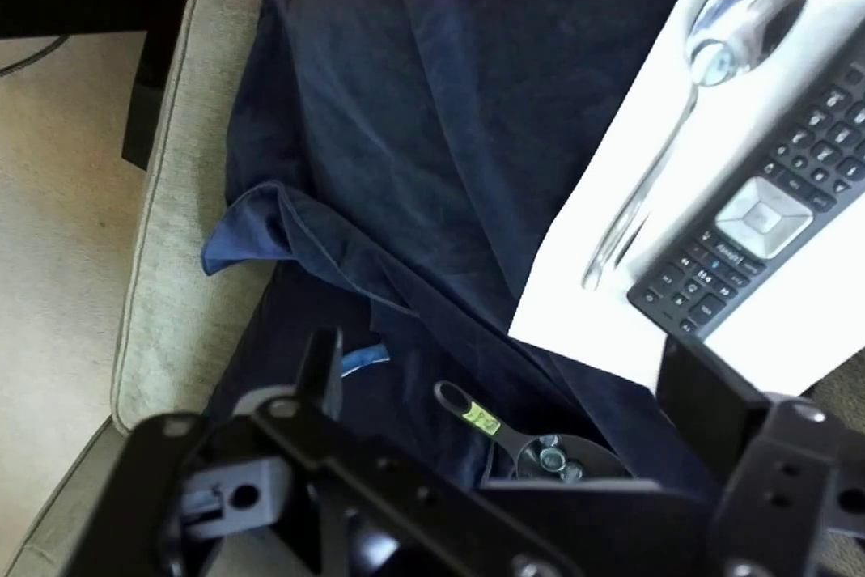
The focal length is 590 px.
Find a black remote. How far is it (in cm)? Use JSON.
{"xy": [825, 153], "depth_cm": 27.2}
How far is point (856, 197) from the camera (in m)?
0.273
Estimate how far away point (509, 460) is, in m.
0.465
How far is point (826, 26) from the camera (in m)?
0.263
